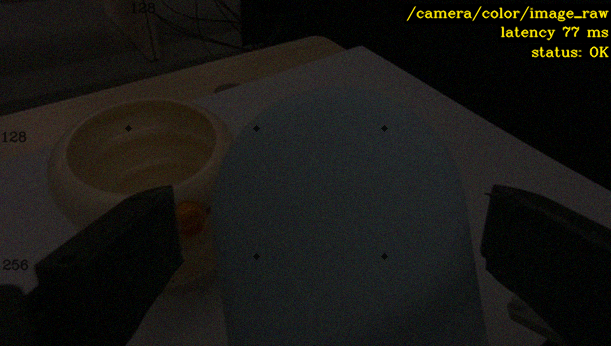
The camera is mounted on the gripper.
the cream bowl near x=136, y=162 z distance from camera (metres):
0.225
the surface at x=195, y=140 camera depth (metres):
0.229
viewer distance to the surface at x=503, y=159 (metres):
0.392
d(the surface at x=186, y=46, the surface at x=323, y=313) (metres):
1.996
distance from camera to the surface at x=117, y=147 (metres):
0.212
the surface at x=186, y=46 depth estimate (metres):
1.789
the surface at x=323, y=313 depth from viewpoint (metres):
0.077
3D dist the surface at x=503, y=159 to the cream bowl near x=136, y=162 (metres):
0.408
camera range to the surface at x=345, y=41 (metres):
1.263
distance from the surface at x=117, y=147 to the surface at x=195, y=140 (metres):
0.051
